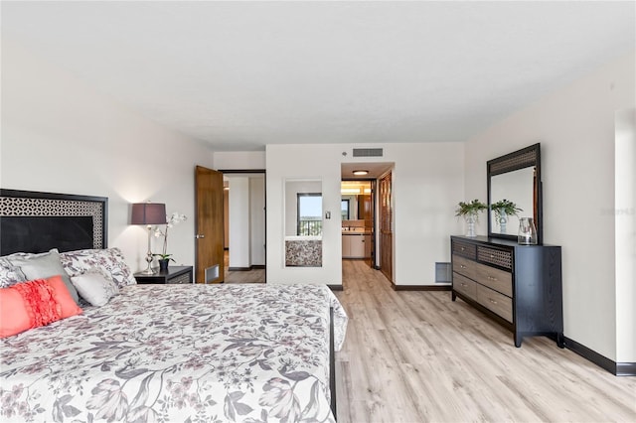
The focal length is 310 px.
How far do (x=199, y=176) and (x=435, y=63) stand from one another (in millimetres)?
3826

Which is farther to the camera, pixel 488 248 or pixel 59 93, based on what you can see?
pixel 488 248

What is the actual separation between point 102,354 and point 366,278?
535 cm

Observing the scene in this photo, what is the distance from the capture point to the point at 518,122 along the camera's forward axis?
12.1ft

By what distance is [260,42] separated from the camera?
6.95ft

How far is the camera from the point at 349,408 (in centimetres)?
206

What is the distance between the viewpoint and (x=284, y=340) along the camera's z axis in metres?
1.50

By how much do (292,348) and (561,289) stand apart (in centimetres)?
293

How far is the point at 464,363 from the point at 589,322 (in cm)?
114

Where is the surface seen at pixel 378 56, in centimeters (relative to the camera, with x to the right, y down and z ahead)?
(45, -117, 232)

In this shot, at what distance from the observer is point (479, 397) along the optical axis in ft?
7.09

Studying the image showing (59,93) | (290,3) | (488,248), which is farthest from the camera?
(488,248)

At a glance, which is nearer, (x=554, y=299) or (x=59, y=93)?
(x=59, y=93)

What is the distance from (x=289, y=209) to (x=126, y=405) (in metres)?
4.29

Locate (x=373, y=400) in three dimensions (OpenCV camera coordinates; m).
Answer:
(0.38, 1.32, 2.15)

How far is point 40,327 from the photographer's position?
172 centimetres

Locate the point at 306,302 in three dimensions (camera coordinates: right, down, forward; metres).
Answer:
(-0.08, 0.63, 2.15)

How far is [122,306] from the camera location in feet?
6.96

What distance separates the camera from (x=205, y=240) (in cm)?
505

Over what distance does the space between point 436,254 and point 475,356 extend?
2564mm

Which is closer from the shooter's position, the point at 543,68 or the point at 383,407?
the point at 383,407

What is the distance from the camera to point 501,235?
4023 millimetres

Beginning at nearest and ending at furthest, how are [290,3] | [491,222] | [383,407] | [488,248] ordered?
[290,3] → [383,407] → [488,248] → [491,222]
